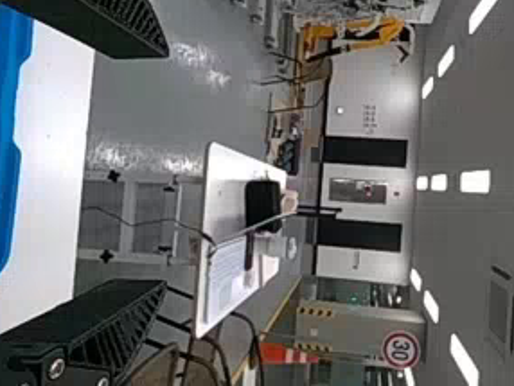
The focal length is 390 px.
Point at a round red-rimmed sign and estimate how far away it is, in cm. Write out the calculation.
Pixel: (401, 343)
Edges: (383, 350), (419, 350)
Span in the image = 419 − 383 = 36 px
Physical span ≈ 43.0 cm
Distance from the camera = focal length × physical span / span in the image = 390 × 43.0 / 36 = 465.8 cm
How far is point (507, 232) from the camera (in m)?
4.02
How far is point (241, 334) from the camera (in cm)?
443.3
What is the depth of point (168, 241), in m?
2.32
